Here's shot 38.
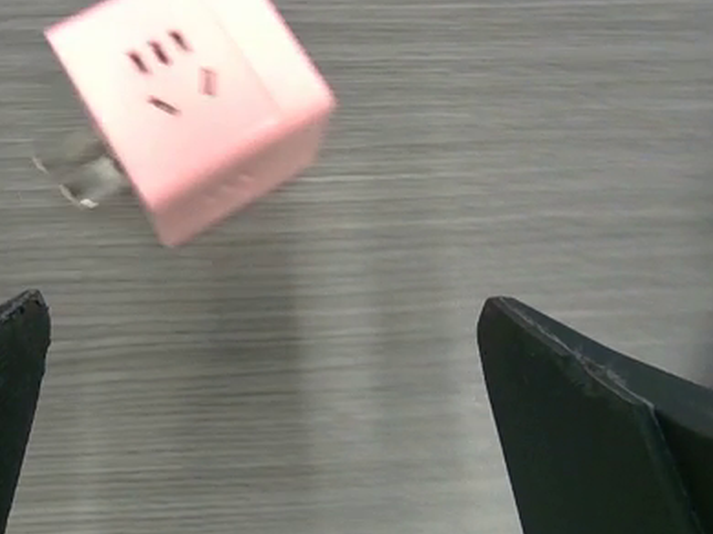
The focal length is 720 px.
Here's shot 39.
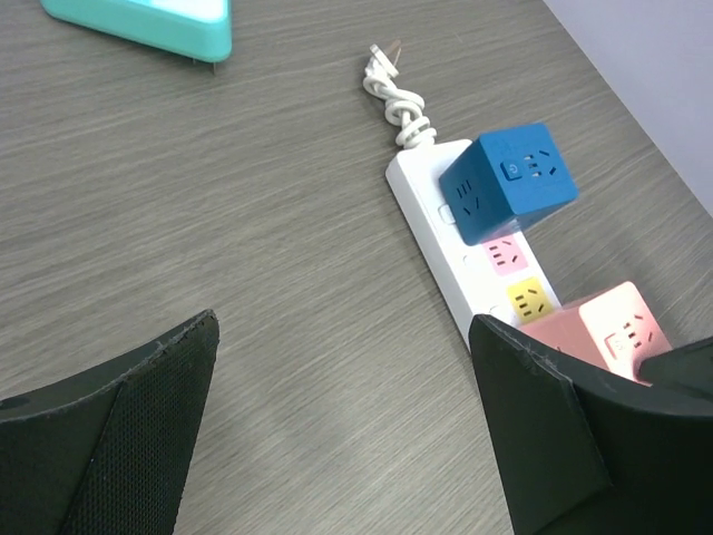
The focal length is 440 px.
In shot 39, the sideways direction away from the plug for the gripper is left.
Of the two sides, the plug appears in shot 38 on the left.
